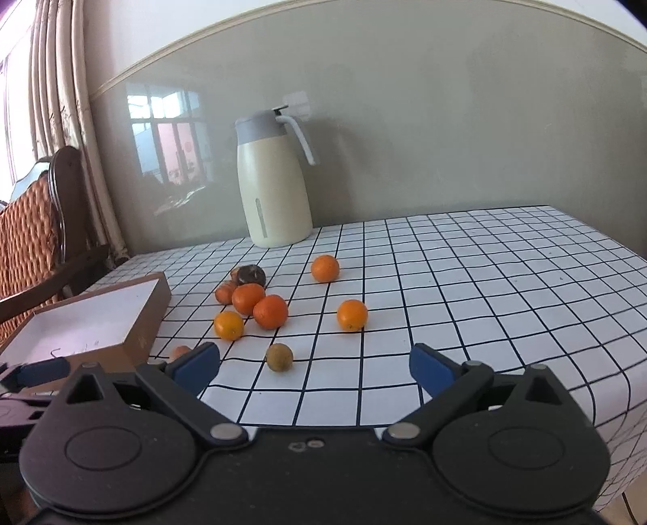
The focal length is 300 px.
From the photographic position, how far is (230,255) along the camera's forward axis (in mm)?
599

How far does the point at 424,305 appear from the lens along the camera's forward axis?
31.8 cm

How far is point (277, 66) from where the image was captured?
56.0 cm

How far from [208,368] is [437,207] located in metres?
0.641

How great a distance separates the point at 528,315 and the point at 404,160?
0.459m

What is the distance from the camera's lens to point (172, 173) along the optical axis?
70.0cm

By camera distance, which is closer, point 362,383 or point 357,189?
point 362,383

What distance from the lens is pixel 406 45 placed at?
0.496 meters

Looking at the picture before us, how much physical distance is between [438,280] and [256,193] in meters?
0.366

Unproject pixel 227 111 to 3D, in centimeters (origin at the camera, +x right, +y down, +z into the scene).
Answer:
(-21.3, -38.7, 61.8)

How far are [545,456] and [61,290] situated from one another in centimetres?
93.2

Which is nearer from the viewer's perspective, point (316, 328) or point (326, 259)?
point (316, 328)

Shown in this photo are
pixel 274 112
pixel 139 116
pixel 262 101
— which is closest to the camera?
pixel 274 112

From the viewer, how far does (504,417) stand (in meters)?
0.055

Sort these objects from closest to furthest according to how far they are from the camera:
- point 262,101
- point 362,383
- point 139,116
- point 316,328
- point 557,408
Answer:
point 557,408 < point 362,383 < point 316,328 < point 262,101 < point 139,116

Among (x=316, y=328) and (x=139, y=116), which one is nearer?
(x=316, y=328)

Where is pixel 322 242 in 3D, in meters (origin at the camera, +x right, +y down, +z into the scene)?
(0.010, -0.060, 0.572)

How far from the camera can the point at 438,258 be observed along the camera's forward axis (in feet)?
1.366

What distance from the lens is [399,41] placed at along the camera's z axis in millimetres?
496

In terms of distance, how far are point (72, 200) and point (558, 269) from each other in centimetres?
110.4

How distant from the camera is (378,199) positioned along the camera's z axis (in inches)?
25.70

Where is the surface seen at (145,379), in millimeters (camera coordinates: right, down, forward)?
(-49, 30, 73)

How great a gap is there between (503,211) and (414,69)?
1.206ft
